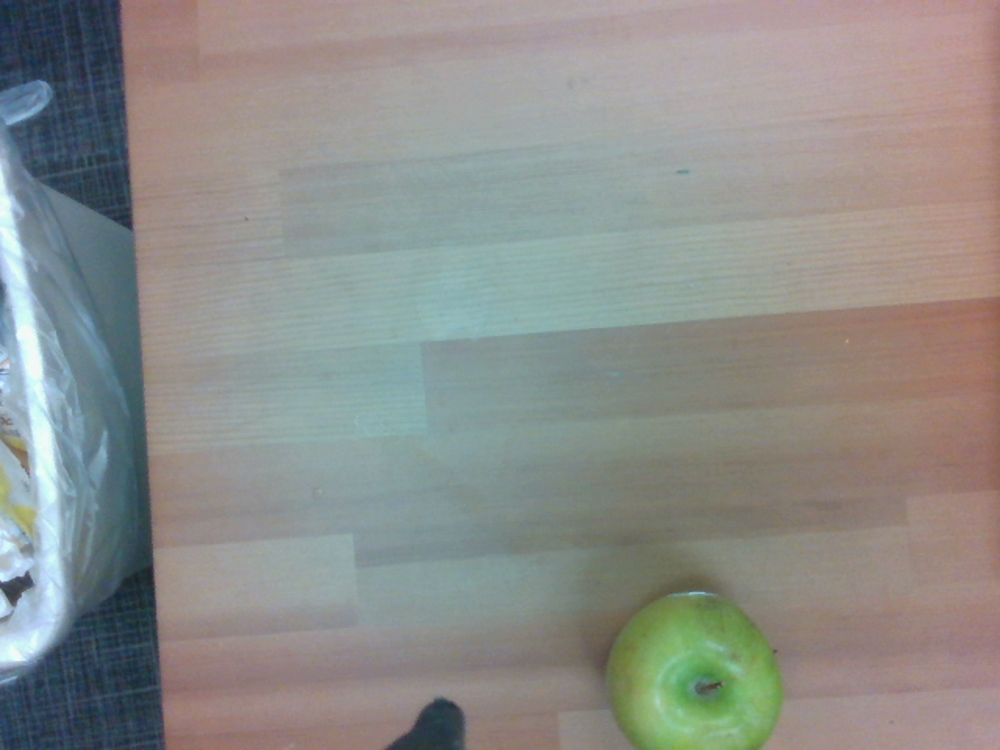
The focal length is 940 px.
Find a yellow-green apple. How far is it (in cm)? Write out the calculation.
Position in the image: (696, 672)
Edge pixels: (607, 670), (778, 670)
Apparent span = 778 - 607 = 171 px
Physical span ~ 6.7 cm
Depth = focal length * physical span / apparent span = 940 * 6.7 / 171 = 36.8 cm
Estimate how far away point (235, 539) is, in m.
0.43
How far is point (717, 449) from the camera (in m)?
0.42
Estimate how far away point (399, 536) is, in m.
0.42
